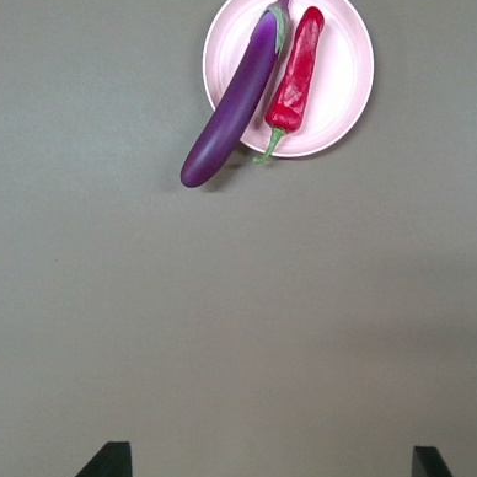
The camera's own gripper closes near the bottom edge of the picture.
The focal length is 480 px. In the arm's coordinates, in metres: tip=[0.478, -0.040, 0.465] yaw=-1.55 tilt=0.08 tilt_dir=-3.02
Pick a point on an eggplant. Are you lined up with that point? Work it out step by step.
Eggplant: at (218, 140)
Going straight down, the gripper lands at: (291, 280)
Offset right in the image ≈ -0.078 m
Offset up in the image ≈ 0.168 m
Image right, in the arm's axes = (cos(yaw), sin(yaw)) = (cos(-1.55), sin(-1.55)) = (0.021, -1.000)
Image up, in the arm's axes = (-sin(yaw), cos(yaw)) = (1.000, 0.021)
Move = offset right · image right + offset up · image up = -0.078 · (0.021, -1.000) + 0.168 · (1.000, 0.021) = (0.166, 0.082) m
New position = tip + move = (0.478, -0.040) + (0.166, 0.082) = (0.644, 0.042) m
Distance to move = √(0.166² + 0.082²) = 0.185 m
Lined up (within 0.02 m)? 0.185 ≥ 0.02, so no
